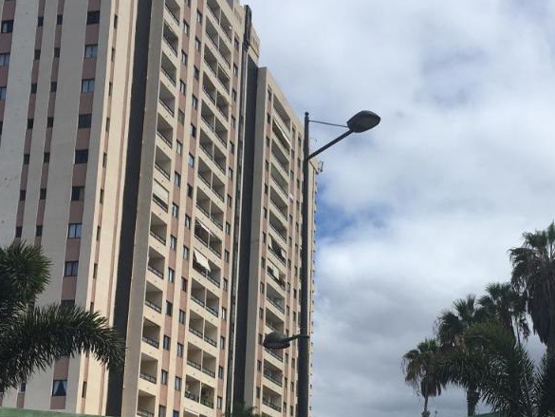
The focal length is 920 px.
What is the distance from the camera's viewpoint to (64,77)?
54.0 metres

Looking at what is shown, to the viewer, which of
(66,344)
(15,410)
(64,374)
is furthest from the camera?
(64,374)

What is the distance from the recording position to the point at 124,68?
5540 cm

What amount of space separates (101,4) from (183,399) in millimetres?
23974

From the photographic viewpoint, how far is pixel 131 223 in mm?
53729

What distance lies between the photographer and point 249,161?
7628 centimetres

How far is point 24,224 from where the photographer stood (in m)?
51.1

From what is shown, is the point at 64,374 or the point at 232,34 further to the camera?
the point at 232,34

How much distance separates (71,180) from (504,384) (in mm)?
37144

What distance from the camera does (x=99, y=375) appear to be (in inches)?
1890

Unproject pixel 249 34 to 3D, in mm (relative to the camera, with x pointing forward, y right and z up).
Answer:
(77554, -2200, 14187)

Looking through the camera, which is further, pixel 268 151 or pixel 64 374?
pixel 268 151

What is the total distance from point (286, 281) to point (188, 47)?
80.5 feet

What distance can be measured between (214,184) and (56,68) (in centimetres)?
1522

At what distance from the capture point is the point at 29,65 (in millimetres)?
54861

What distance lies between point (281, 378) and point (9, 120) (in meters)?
32.5

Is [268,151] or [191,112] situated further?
[268,151]

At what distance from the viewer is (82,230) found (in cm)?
5017

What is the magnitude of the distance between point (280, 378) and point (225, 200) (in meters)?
17.3

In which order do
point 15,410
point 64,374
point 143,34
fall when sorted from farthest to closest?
1. point 143,34
2. point 64,374
3. point 15,410

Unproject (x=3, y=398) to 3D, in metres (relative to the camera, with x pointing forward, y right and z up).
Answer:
(46.73, -13.87, -9.63)

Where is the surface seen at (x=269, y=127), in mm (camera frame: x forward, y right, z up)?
(79806, -605, 6829)

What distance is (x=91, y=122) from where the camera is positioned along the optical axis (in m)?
52.5
